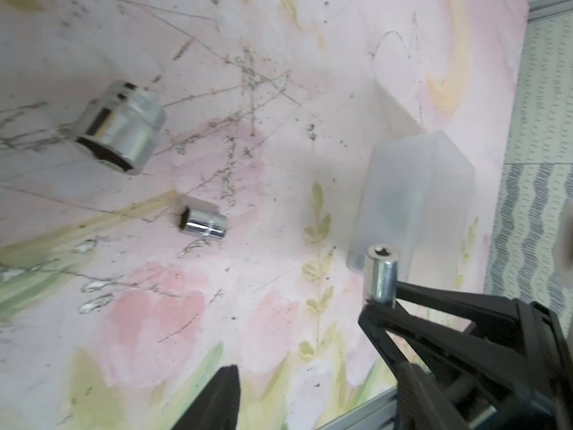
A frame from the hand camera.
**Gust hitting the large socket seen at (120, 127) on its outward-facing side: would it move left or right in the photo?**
right

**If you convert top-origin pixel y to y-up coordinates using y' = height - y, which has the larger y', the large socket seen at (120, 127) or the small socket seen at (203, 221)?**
the large socket

